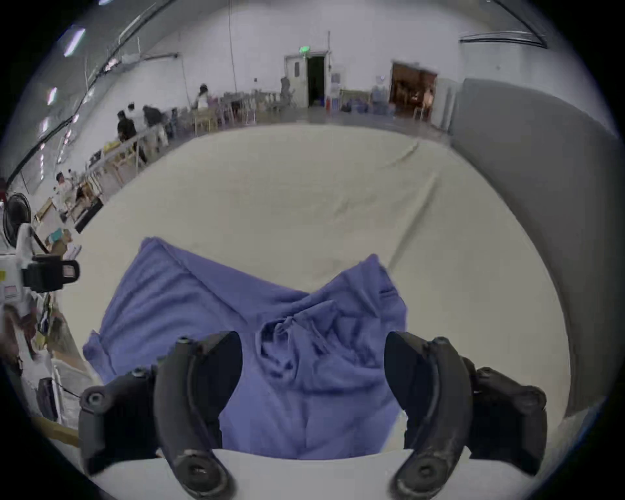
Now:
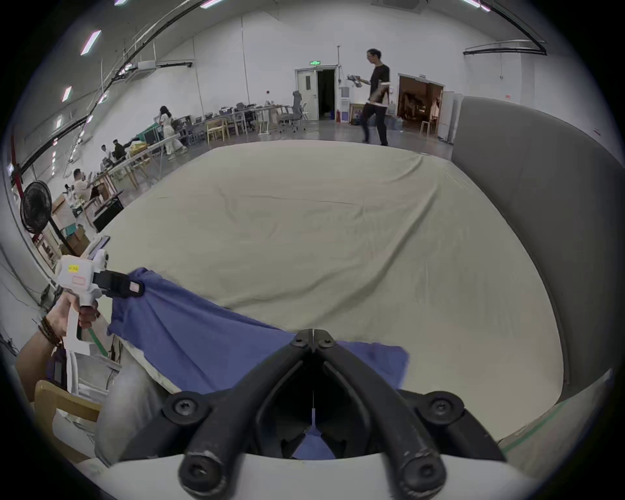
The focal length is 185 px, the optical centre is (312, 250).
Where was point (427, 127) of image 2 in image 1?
[420, 113]
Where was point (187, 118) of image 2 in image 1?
[174, 110]
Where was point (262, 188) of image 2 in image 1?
[230, 180]
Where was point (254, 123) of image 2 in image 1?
[241, 112]
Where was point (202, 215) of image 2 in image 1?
[164, 216]
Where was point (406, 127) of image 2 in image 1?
[399, 114]
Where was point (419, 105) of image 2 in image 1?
[412, 93]
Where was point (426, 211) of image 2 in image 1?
[428, 203]
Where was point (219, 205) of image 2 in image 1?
[182, 203]
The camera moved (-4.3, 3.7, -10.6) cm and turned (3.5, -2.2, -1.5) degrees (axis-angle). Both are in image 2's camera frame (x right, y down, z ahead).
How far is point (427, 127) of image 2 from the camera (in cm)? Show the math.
Match in image 1: (420, 113)
Lens distortion: too large to triangulate
Estimated depth ≈ 495.9 cm
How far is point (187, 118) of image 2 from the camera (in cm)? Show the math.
Match in image 1: (174, 110)
Lens distortion: too large to triangulate
Estimated depth ≈ 581.0 cm
